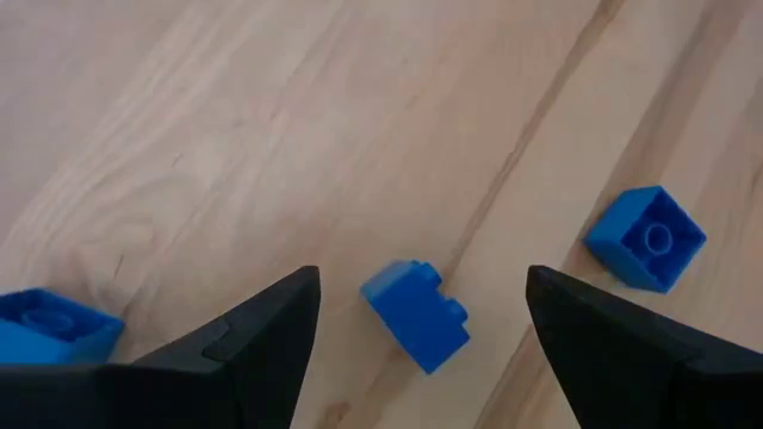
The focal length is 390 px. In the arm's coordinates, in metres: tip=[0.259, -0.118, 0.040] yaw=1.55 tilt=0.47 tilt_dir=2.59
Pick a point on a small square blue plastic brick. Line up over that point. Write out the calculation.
Small square blue plastic brick: pixel (56, 331)
Going straight down, the gripper lands at: (405, 280)
Offset right in the picture ≈ -0.103 m
Offset up in the picture ≈ -0.014 m
Picture right, in the arm's axes = (cos(yaw), sin(yaw)) = (cos(1.55), sin(1.55)) = (0.021, 1.000)
Picture up, in the arm's axes = (-sin(yaw), cos(yaw)) = (-1.000, 0.021)
Move = offset right · picture right + offset up · picture up = -0.103 · (0.021, 1.000) + (-0.014) · (-1.000, 0.021) = (0.012, -0.103) m
Goal = tip + move = (0.259, -0.118) + (0.012, -0.103) = (0.271, -0.221) m
Length of the move = √(0.012² + (-0.103)²) = 0.104 m
Lined up before the move (within 0.02 m)? 0.104 ≥ 0.02, so no
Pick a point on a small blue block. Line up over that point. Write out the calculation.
Small blue block: pixel (645, 240)
Going straight down, the gripper lands at: (405, 280)
Offset right in the picture ≈ 0.104 m
Offset up in the picture ≈ 0.013 m
Picture right, in the arm's axes = (cos(yaw), sin(yaw)) = (cos(1.55), sin(1.55)) = (0.021, 1.000)
Picture up, in the arm's axes = (-sin(yaw), cos(yaw)) = (-1.000, 0.021)
Move = offset right · picture right + offset up · picture up = 0.104 · (0.021, 1.000) + 0.013 · (-1.000, 0.021) = (-0.011, 0.104) m
Goal = tip + move = (0.259, -0.118) + (-0.011, 0.104) = (0.248, -0.014) m
Length of the move = √((-0.011)² + 0.104²) = 0.105 m
Lined up before the move (within 0.02 m)? 0.105 ≥ 0.02, so no
